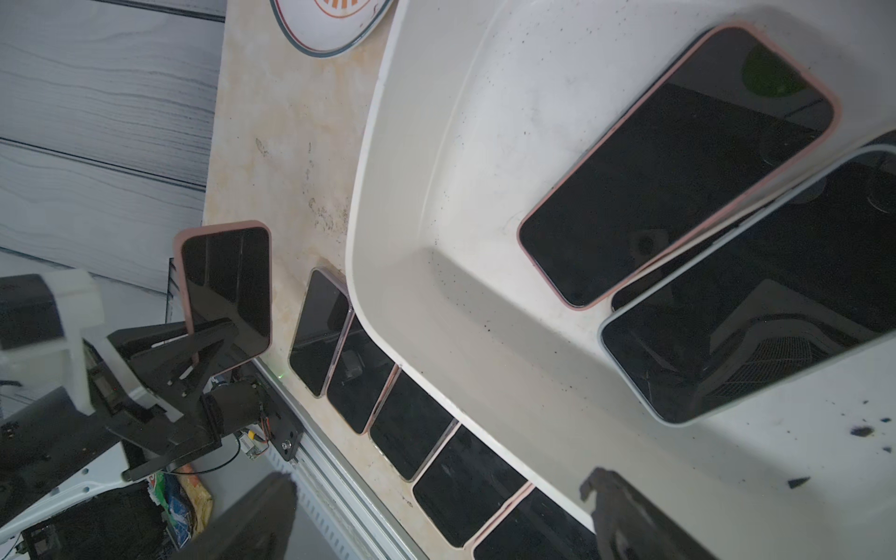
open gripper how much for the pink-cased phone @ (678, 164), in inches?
It's about 3.0 inches across.

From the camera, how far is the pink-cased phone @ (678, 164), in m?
It's roughly 0.172 metres from the lens.

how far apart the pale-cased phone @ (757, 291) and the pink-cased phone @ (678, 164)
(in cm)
roughly 7.4 centimetres

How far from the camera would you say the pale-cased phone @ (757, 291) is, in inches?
Estimated at 6.5 inches.

